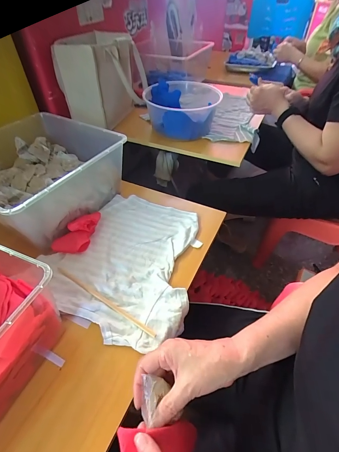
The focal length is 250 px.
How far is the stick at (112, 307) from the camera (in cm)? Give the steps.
Edges: (58, 267), (155, 336)
True span ≈ 20.3 cm
Span in pixels = √((155 - 58)² + (336 - 267)²) = 119 px
Distance = focal length · true span / span in pixels = 250 · 20.3 / 119 = 42.6 cm
